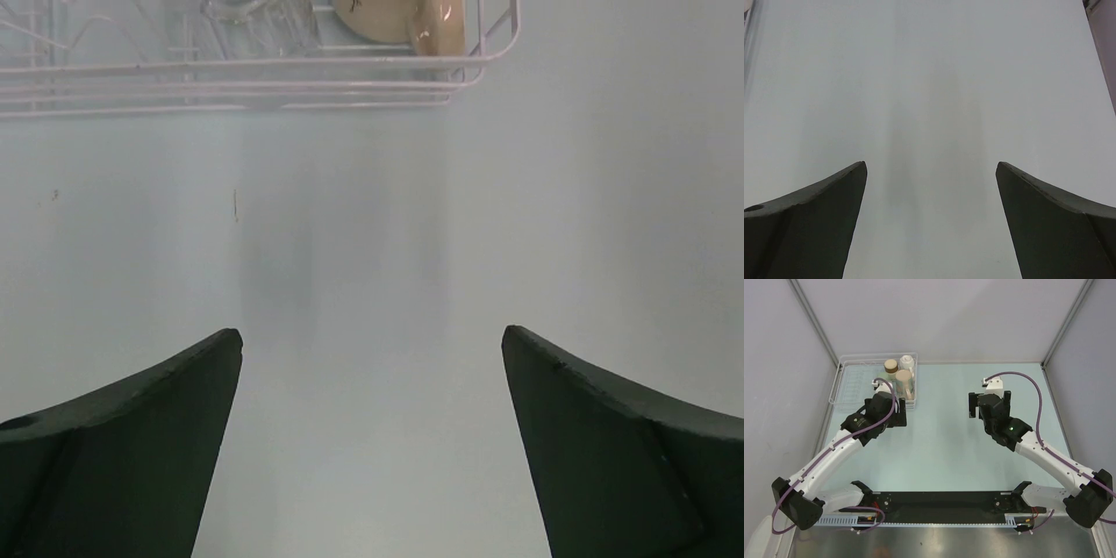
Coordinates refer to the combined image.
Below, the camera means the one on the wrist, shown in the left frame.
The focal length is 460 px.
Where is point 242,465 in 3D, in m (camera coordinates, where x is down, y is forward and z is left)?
(0.140, 0.345, 0.102)

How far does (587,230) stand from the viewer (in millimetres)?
354

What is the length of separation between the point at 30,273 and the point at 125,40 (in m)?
0.192

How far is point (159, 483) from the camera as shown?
0.095 meters

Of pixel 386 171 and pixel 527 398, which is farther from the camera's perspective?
pixel 386 171

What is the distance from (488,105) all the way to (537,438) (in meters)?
0.299

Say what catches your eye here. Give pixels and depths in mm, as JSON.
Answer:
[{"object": "beige cup", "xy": [389, 17], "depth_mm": 301}]

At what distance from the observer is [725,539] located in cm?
5.9

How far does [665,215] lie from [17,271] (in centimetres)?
50.4

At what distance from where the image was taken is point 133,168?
34.5 cm

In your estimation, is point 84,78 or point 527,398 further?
point 84,78

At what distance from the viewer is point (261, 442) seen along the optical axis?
346mm

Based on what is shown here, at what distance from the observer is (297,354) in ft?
1.138

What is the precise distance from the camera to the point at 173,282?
345 mm

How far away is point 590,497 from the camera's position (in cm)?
8.9

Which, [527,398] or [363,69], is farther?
[363,69]

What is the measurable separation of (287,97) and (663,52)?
0.299 m

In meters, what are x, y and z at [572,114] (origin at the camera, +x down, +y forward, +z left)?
(-0.132, 0.355, -0.155)
